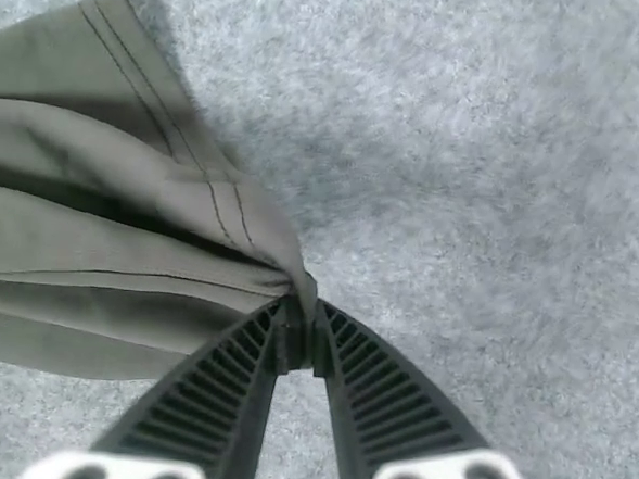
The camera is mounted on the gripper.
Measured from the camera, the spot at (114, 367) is 21.2 cm away.
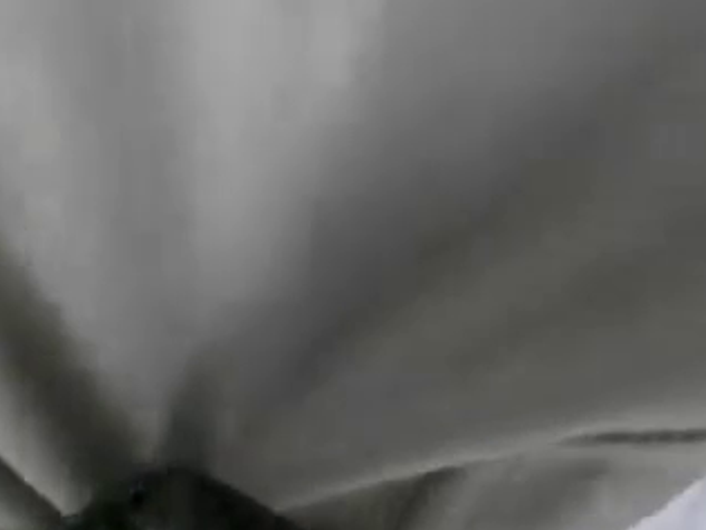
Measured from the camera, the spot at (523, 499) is 12.2 cm away.
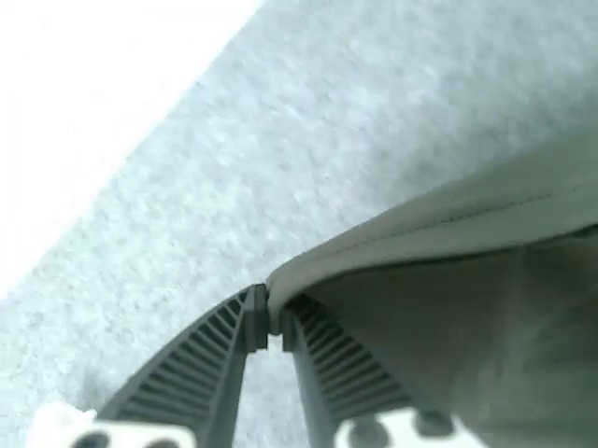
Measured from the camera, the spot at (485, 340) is 19.4 cm away.
